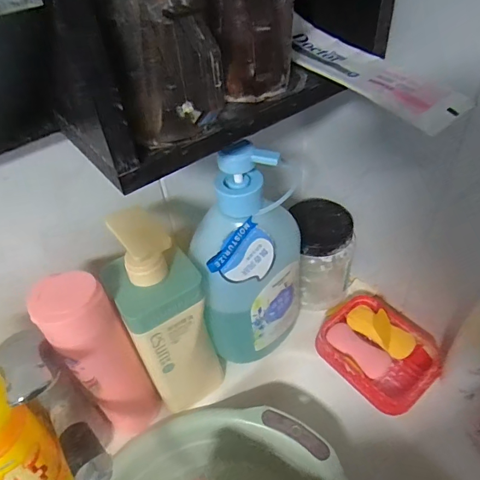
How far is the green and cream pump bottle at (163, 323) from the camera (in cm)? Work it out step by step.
Opposite edges: (117, 210), (210, 393)
Actual size ~ 21.3 cm
Size in the image = sqrt((210 - 117)**2 + (393 - 210)**2) = 205 px
Focal length ~ 410 px
Depth = focal length * actual size / size in the image = 410 * 21.3 / 205 = 42.6 cm
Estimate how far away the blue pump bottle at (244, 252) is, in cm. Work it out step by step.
Opposite edges: (244, 140), (244, 363)
Actual size ~ 24.1 cm
Size in the image = 363 - 140 = 223 px
Depth = focal length * actual size / size in the image = 410 * 24.1 / 223 = 44.3 cm
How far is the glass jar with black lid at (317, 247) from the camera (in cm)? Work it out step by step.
Opposite edges: (316, 197), (330, 308)
Actual size ~ 15.0 cm
Size in the image = sqrt((330 - 316)**2 + (308 - 197)**2) = 112 px
Depth = focal length * actual size / size in the image = 410 * 15.0 / 112 = 54.9 cm
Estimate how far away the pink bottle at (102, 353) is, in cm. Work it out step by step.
Opposite edges: (44, 278), (151, 422)
Actual size ~ 17.8 cm
Size in the image = sqrt((151 - 44)**2 + (422 - 278)**2) = 179 px
Depth = focal length * actual size / size in the image = 410 * 17.8 / 179 = 40.8 cm
